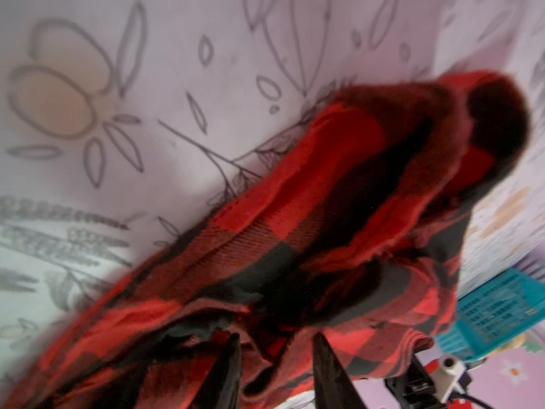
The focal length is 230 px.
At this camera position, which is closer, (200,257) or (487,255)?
(200,257)

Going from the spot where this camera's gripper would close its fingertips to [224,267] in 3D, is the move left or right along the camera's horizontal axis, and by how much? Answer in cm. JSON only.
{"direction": "left", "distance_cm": 1.7}

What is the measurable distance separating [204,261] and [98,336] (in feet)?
0.134

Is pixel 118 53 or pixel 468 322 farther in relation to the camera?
pixel 468 322

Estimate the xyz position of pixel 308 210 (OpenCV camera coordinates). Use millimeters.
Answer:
(11, 2, 69)

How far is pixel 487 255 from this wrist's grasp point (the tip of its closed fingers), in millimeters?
368

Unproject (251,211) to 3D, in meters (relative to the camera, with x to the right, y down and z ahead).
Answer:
(-0.006, 0.002, 0.062)

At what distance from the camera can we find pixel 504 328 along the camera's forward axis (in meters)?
0.468

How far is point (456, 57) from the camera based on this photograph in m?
0.065

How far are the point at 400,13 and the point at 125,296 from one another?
0.097 metres

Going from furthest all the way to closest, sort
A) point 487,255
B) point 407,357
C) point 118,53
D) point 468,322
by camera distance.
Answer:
point 468,322
point 487,255
point 407,357
point 118,53

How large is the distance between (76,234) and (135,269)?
1.9 cm

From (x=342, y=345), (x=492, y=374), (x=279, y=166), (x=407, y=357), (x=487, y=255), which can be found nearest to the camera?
(x=279, y=166)

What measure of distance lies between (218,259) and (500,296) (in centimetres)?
72.7

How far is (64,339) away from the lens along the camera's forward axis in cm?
7.4

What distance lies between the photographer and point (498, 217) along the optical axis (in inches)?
7.77

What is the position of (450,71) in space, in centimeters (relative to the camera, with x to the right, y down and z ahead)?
(5.3, -3.7, 6.7)

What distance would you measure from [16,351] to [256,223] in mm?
84

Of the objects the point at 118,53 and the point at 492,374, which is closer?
the point at 118,53

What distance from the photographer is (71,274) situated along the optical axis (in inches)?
2.41

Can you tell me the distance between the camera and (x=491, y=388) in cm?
63.7

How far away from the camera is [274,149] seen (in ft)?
0.199

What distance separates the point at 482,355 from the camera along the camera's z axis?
1.502ft

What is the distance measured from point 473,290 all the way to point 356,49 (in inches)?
28.61

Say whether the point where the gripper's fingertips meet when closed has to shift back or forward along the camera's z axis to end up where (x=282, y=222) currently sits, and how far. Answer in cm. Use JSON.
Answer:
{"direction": "back", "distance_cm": 2.5}

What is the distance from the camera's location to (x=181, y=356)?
0.091 m

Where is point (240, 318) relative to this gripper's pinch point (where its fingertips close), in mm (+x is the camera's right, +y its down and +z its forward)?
(-16, -9, 5)
